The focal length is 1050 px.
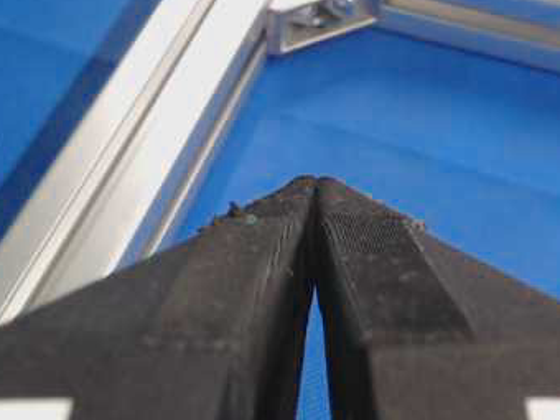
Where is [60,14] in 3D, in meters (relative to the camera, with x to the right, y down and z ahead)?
(-0.072, -0.064, 0.340)

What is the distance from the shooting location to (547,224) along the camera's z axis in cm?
29.0

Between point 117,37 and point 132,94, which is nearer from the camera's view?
point 132,94

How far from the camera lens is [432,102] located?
0.320 meters

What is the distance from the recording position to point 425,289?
9.3cm

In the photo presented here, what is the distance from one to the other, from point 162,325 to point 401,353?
0.064 feet

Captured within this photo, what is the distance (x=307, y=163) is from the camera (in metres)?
0.302

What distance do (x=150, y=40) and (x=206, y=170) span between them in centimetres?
4.0

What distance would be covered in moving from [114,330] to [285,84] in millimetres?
245

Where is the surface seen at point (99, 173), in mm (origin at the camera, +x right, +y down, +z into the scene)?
(-45, -9, 262)

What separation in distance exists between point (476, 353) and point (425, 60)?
26.5 centimetres

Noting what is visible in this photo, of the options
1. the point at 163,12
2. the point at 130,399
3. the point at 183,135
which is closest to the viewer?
the point at 130,399

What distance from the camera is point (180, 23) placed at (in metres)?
0.303

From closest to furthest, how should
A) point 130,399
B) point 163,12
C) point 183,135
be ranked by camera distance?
1. point 130,399
2. point 183,135
3. point 163,12

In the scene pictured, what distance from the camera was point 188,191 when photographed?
0.929 ft

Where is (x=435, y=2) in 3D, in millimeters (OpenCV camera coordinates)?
(50, -67, 335)

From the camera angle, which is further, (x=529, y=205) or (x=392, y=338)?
(x=529, y=205)

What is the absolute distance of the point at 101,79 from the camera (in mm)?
322

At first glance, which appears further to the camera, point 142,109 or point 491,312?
point 142,109

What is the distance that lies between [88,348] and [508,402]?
30 millimetres

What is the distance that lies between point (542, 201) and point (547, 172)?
0.039 feet

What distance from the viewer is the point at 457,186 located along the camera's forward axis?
11.72 inches

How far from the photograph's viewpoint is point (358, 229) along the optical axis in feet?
0.386
